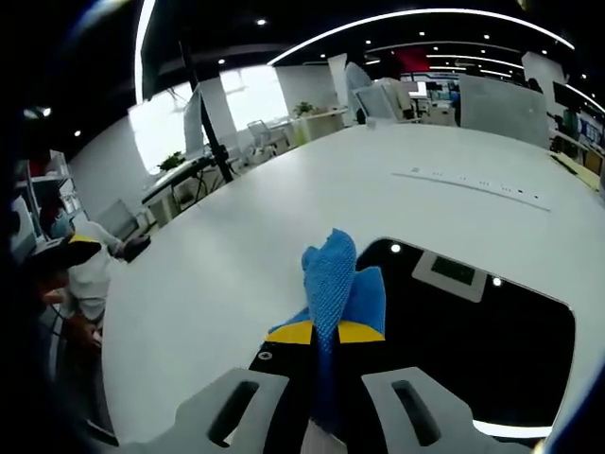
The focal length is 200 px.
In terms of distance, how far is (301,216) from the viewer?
27.6cm

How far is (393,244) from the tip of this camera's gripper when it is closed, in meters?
0.092

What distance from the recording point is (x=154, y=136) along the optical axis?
2.638 metres

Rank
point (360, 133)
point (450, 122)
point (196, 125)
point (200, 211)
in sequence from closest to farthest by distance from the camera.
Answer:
point (200, 211) → point (196, 125) → point (360, 133) → point (450, 122)

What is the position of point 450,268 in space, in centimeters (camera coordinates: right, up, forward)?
(11.3, -3.0, 13.6)

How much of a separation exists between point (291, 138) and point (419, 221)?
4.139 meters

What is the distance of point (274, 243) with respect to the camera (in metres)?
0.239

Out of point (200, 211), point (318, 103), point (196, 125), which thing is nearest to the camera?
point (200, 211)

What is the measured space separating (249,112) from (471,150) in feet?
15.831

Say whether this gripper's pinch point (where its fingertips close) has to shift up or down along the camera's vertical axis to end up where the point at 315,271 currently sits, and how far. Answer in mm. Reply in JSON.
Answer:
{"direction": "up", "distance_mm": 31}

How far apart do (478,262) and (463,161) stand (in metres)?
0.293

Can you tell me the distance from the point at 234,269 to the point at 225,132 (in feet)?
15.096

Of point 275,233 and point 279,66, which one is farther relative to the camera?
point 279,66

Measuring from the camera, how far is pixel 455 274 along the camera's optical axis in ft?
0.427

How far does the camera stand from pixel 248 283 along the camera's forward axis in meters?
0.193

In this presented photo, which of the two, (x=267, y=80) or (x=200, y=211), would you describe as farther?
(x=267, y=80)

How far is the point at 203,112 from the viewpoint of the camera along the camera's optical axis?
1.846 ft

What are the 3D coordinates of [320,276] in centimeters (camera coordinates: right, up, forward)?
(0.4, -2.6, 11.5)

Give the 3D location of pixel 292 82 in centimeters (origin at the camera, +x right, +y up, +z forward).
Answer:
(-58.1, 403.2, 427.6)

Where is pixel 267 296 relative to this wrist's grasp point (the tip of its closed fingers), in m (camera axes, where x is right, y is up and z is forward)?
(-0.054, -0.004, 0.046)

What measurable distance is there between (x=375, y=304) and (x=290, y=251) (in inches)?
5.00

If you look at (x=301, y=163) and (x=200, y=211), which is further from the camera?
(x=301, y=163)

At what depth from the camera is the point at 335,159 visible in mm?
462

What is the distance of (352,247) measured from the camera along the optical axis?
0.130 metres

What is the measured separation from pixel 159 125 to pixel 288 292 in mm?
4475

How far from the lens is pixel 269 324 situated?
14.7cm

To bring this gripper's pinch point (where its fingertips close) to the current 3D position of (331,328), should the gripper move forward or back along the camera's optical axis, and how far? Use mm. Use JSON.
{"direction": "back", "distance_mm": 35}
